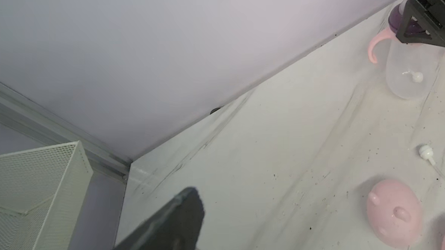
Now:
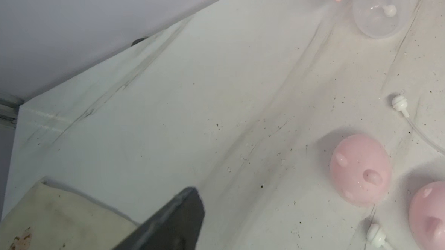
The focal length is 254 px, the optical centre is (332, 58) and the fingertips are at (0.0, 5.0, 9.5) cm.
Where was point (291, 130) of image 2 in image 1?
[334, 178]
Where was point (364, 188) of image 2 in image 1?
[395, 224]
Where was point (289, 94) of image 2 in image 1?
[331, 147]
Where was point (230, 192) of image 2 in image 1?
[284, 234]
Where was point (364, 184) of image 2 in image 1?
[395, 220]
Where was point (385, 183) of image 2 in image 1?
[415, 223]
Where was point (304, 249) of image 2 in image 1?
out of view
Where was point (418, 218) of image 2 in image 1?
out of view
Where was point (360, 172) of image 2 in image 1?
[391, 209]
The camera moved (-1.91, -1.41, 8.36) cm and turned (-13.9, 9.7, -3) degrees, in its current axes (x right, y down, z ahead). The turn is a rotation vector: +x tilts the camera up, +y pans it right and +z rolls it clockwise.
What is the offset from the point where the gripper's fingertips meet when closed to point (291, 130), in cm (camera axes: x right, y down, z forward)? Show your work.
In image 1: (334, 178)
Lens distortion: small, but non-square pixels can throw off triangulation
Depth ≈ 33.0 cm
Right of the camera ≈ -5.2 cm
Down from the camera ≈ 8.7 cm
Offset = (right, down, depth) - fingertips = (-5.2, 8.7, 33.0) - (0.0, 5.0, 9.5) = (-5.2, 3.7, 23.5) cm
Between the fingers? no
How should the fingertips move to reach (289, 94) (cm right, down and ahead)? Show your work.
In image 1: (331, 147)
Lens distortion: small, but non-square pixels can throw off triangulation
Depth ≈ 35.5 cm
Right of the camera ≈ -6.0 cm
Down from the camera ≈ 4.6 cm
Offset = (right, down, depth) - fingertips = (-6.0, 4.6, 35.5) - (0.0, 5.0, 9.5) = (-6.0, -0.4, 26.0) cm
Between the fingers? no
